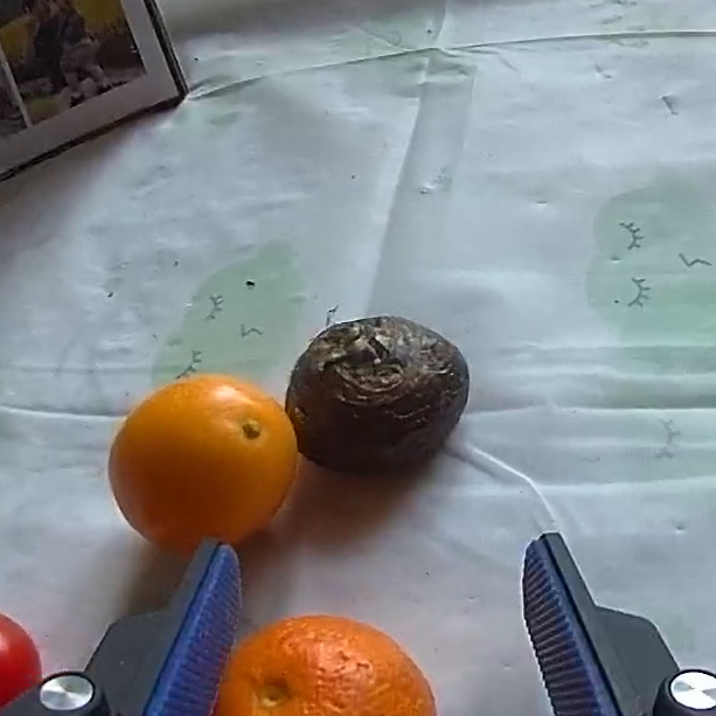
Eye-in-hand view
The dark wrinkled fruit seen at [377, 387] is roughly 4cm across.
